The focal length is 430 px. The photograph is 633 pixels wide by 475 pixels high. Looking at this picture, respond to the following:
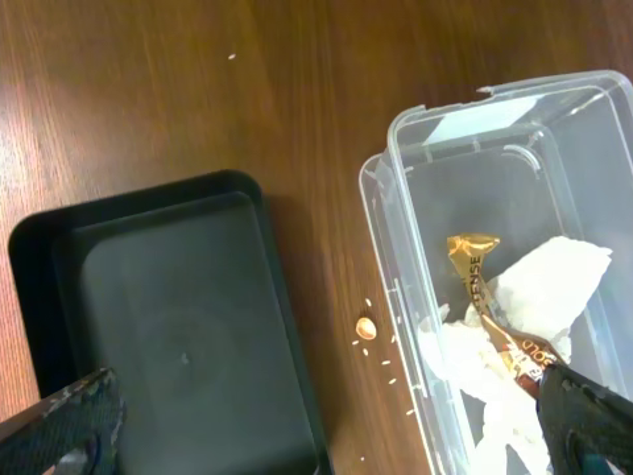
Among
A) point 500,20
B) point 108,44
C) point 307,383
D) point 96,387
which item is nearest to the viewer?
point 96,387

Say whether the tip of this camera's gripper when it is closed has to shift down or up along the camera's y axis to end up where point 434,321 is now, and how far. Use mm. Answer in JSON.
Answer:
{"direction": "down", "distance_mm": 22}

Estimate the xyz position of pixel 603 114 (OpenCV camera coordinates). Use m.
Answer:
(0.223, -0.096, 0.320)

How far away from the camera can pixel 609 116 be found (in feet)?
1.031

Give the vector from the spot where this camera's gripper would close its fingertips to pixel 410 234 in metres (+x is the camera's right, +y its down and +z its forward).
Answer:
(0.060, -0.036, 0.190)

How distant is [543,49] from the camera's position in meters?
0.413

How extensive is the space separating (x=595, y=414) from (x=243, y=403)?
0.319 m

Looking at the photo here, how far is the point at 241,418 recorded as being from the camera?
1.159ft

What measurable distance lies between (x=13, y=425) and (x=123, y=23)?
399 mm

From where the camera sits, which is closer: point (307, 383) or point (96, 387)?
point (96, 387)

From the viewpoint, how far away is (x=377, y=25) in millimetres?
401

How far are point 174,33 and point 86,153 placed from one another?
130 mm

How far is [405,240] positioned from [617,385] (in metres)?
0.239

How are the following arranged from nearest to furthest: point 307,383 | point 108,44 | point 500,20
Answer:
point 307,383, point 108,44, point 500,20

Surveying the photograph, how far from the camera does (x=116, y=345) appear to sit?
352 millimetres

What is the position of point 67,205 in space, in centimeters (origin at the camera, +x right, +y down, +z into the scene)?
(-20.5, -2.7, 36.1)

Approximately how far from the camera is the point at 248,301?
0.363 meters

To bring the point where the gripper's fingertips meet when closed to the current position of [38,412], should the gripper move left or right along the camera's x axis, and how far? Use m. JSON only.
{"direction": "left", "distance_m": 0.050}

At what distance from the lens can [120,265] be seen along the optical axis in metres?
0.358

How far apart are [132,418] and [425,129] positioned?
0.322 m

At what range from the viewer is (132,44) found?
1.245ft

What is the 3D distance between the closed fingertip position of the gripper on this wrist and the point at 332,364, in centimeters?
28.0

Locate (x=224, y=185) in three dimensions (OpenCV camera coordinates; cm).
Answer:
(-7.4, -4.3, 35.4)

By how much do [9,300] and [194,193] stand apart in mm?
169

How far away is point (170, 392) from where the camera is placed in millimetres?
351

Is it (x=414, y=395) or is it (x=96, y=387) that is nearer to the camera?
(x=96, y=387)

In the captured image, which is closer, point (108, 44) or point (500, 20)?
point (108, 44)
